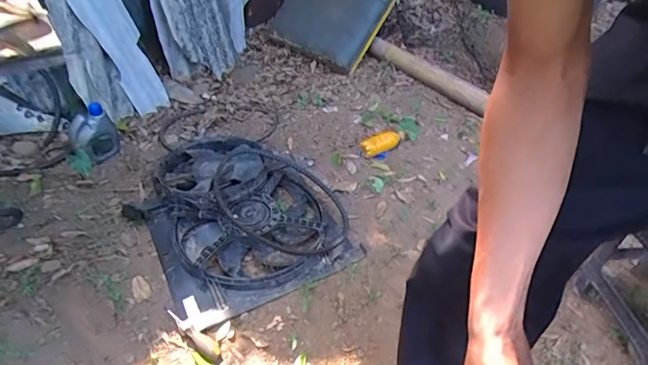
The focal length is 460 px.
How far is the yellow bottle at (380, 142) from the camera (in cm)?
152.1
